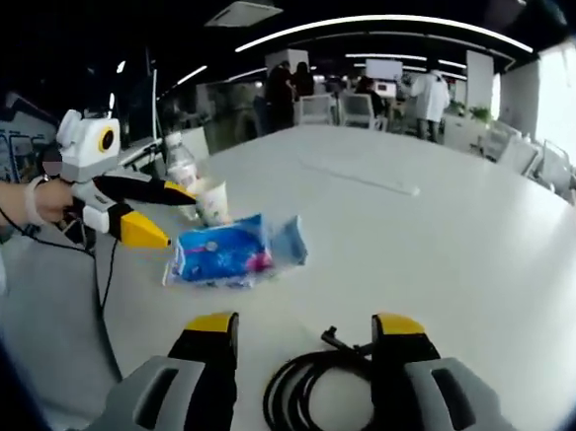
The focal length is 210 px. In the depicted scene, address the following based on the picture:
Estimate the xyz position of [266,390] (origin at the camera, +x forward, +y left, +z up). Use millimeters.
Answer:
(139, 23, -157)

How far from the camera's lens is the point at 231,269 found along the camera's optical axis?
0.850 feet

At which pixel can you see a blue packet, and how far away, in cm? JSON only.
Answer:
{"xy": [232, 251], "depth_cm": 27.9}

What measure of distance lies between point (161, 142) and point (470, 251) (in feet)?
2.71

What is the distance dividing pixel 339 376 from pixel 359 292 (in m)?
0.10

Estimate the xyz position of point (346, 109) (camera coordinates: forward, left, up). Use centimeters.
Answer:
(251.3, -77.1, 145.0)

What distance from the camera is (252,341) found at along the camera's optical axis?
0.19 m

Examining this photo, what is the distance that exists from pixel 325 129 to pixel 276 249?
2.874ft

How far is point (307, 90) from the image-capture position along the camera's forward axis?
2881 millimetres

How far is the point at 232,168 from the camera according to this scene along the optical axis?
2.079 feet

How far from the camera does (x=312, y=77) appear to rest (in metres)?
2.82

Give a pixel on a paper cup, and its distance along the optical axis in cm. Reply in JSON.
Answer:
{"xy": [213, 202], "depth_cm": 32.7}

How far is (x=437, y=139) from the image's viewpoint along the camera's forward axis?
84.22 inches

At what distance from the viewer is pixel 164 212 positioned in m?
0.45

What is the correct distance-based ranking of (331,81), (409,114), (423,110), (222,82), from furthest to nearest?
1. (222,82)
2. (331,81)
3. (409,114)
4. (423,110)

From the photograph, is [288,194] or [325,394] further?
[288,194]

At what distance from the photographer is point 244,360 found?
0.17 m

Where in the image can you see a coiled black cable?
[316,402]

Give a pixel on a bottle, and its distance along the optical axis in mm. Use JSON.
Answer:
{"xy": [181, 167], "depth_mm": 343}

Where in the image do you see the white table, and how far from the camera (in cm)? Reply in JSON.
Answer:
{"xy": [449, 250], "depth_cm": 24.8}

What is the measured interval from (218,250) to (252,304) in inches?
3.77

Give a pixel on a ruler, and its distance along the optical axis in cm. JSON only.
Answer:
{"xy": [365, 179], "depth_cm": 46.7}

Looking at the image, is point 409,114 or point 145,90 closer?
point 145,90
